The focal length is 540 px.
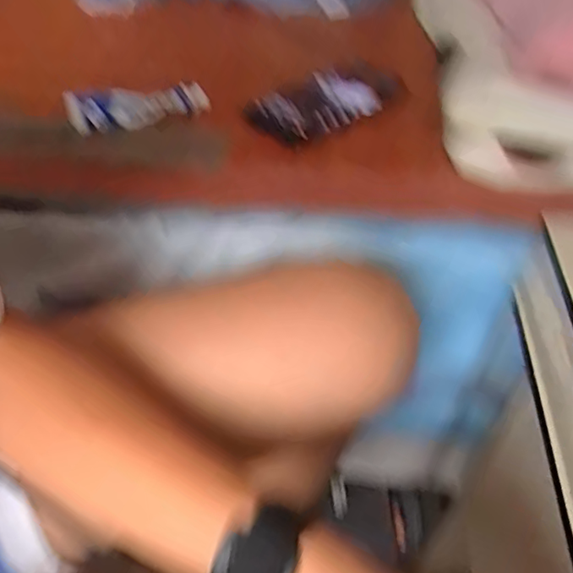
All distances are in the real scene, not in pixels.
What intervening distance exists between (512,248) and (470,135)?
0.127 meters

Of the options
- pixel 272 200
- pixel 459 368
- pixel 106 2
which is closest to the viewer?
pixel 272 200

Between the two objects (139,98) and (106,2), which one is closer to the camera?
(139,98)

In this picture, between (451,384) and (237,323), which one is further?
(451,384)

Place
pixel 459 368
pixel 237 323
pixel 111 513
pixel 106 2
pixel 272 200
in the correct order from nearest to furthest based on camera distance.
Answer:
1. pixel 111 513
2. pixel 237 323
3. pixel 272 200
4. pixel 459 368
5. pixel 106 2

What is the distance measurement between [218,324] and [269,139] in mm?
218

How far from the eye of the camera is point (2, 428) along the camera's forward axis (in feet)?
0.919

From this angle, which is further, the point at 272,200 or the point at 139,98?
the point at 139,98

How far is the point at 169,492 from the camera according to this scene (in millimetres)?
267

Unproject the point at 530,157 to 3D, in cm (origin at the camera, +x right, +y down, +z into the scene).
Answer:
(20.2, -10.7, 44.8)

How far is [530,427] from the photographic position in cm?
51.9

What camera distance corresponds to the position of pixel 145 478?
0.272 m

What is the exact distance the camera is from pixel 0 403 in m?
0.277

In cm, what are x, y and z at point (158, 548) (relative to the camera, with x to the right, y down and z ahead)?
(-6.2, 12.7, 26.2)

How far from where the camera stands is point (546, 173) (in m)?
0.452

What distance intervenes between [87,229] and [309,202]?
186 mm

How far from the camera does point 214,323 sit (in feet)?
1.166

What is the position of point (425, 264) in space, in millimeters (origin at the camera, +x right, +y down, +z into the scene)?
(113, -17, 439)

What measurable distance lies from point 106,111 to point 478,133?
1.125 ft

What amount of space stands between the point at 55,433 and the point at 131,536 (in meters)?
0.065

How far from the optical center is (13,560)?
1.147 ft

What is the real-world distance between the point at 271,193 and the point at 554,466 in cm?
29.4

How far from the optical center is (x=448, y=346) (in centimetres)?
50.4
